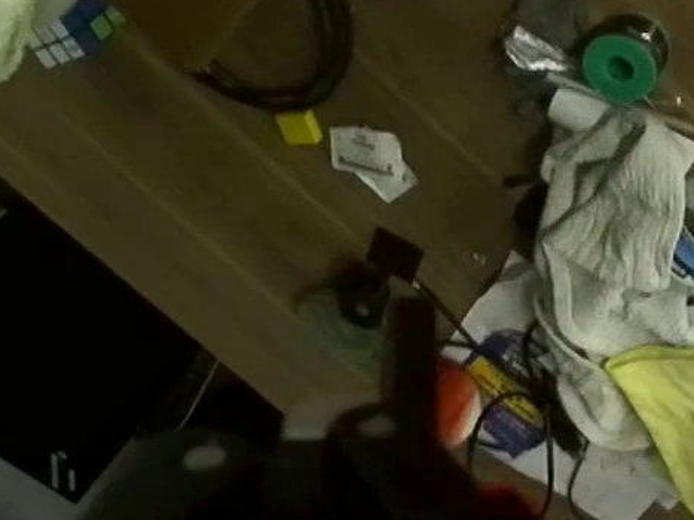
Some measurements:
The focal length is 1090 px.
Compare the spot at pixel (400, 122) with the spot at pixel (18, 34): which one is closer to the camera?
When the spot at pixel (400, 122) and the spot at pixel (18, 34) are compared by distance to the camera, the closer is the spot at pixel (18, 34).
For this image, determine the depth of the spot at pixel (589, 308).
Judging by eye, the spot at pixel (589, 308) is 78.9 cm from the camera.
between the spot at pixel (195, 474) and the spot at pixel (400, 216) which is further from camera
Given the spot at pixel (195, 474) and the spot at pixel (400, 216), the farther one from the lens is the spot at pixel (400, 216).
